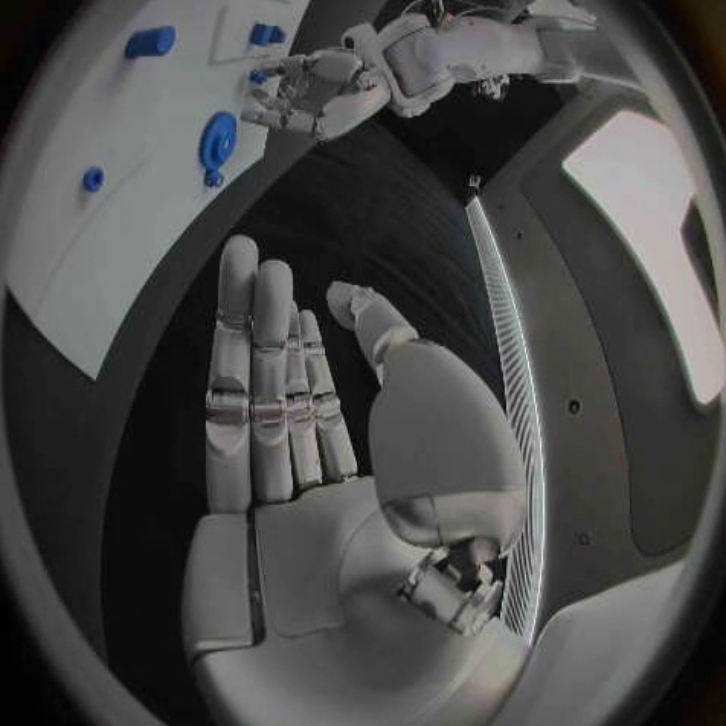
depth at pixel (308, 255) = 0.78 metres.
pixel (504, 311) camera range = 1.61 metres.
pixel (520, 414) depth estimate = 1.23 metres.
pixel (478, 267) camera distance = 1.91 metres.
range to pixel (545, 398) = 1.08 metres.
